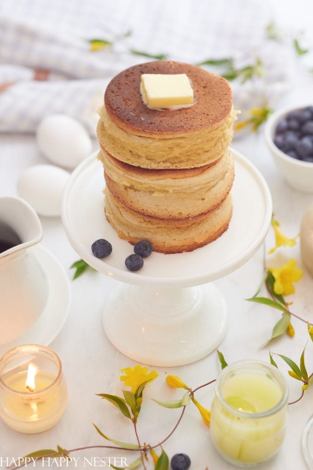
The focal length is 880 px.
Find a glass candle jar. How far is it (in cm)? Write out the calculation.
Position in the image: (248, 412)
Edge pixels: (243, 466), (254, 361)
Span in the image = sqrt((254 - 243)^2 + (466 - 361)^2) = 106 px
Physical span ≈ 7.7 cm
Depth = focal length * physical span / span in the image = 880 * 7.7 / 106 = 63.9 cm
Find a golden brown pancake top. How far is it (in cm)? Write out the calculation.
Position in the image: (167, 119)
Edge pixels: (104, 102), (232, 99)
Span in the image = sqrt((232 - 104)^2 + (102 - 99)^2) = 128 px
Physical span ≈ 9.3 cm
Depth = focal length * physical span / span in the image = 880 * 9.3 / 128 = 63.9 cm
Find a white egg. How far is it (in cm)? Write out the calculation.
Position in the image: (63, 140)
Edge pixels: (41, 121), (84, 158)
Span in the image = sqrt((84 - 41)^2 + (158 - 121)^2) = 57 px
Physical span ≈ 5.7 cm
Depth = focal length * physical span / span in the image = 880 * 5.7 / 57 = 88.0 cm
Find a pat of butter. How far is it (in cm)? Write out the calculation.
Position in the image: (166, 90)
Edge pixels: (140, 88), (193, 93)
Span in the image = sqrt((193 - 140)^2 + (93 - 88)^2) = 53 px
Physical span ≈ 3.8 cm
Depth = focal length * physical span / span in the image = 880 * 3.8 / 53 = 63.1 cm
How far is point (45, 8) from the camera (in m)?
1.052
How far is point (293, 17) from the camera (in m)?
1.144
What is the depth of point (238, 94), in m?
0.930
